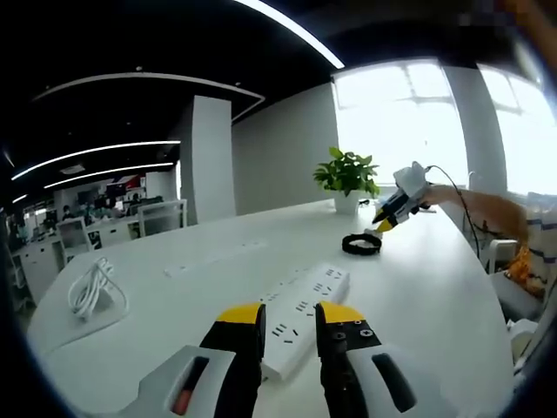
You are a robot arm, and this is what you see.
The picture puts the potted plant at x=348, y=177 at a depth of 86.2 centimeters.
The Euclidean distance from the white power strip at x=306, y=306 to point x=314, y=275 measures 7.0 centimeters.
The white power strip at x=306, y=306 sits 18.8 centimeters from the camera.
Ranking point x=174, y=334 and point x=326, y=222 by depth, the farther comes out as point x=326, y=222.
Measured point to point, point x=192, y=198 and the potted plant at x=348, y=177 are 230.4 centimeters apart.
In this image, the depth of point x=351, y=153 is roughly 91.5 centimeters.
The straight-line distance between point x=389, y=204 and point x=326, y=222 is 32.0 centimeters.
Of the two, point x=314, y=275 and point x=192, y=198, the one nearest the camera is point x=314, y=275.
